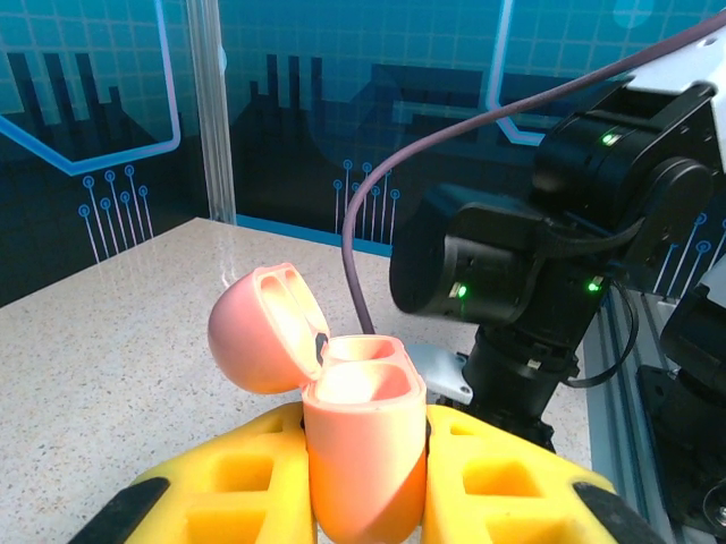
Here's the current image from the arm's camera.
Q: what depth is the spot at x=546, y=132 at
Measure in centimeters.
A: 63.7
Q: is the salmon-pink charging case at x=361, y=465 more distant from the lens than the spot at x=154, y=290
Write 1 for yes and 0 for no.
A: 0
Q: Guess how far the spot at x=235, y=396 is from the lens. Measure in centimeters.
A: 44.3
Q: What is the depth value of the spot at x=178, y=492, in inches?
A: 2.3
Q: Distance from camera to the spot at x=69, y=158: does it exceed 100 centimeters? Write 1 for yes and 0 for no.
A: 0
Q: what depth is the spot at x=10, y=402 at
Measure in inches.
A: 16.6
